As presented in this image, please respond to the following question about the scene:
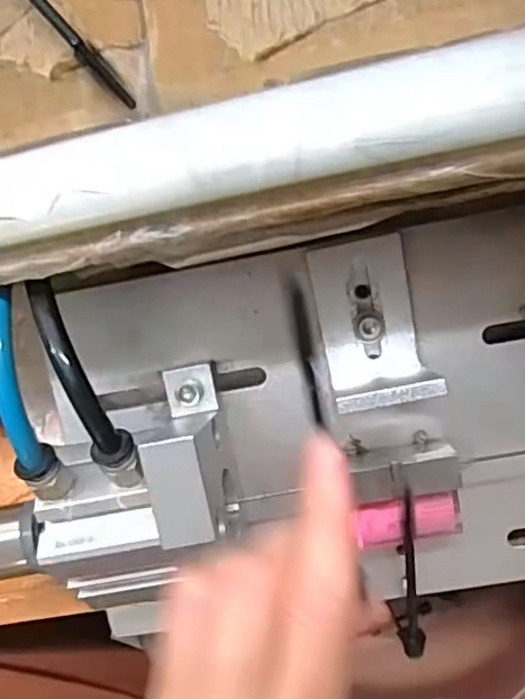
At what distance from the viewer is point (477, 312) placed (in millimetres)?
273

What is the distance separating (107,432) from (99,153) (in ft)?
0.279

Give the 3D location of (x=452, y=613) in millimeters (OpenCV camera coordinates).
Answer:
(167, 232, 542)

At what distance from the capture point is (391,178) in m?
0.194

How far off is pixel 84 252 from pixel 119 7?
0.261 feet

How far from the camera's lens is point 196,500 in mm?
215

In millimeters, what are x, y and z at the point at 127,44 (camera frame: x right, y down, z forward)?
(-41, -92, 221)

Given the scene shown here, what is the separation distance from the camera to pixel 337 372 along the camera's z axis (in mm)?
272

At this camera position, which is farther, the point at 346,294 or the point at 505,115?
the point at 346,294

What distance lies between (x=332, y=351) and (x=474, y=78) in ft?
0.389

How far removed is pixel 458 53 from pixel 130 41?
10.1 centimetres

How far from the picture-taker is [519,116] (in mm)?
181

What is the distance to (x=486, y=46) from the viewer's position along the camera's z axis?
183mm

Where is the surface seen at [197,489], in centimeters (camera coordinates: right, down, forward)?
(-2.1, 4.8, 21.5)

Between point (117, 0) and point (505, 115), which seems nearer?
point (505, 115)

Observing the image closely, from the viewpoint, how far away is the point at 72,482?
0.234 metres

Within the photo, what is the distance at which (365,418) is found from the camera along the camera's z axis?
280mm

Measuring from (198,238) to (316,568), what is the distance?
0.343 ft

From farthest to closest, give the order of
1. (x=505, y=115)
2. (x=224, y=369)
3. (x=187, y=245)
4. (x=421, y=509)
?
1. (x=224, y=369)
2. (x=421, y=509)
3. (x=187, y=245)
4. (x=505, y=115)

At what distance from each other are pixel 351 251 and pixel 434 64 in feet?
0.302

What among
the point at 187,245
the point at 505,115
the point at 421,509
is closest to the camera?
the point at 505,115

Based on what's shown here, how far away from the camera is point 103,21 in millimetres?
225

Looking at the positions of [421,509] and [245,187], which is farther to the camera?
[421,509]
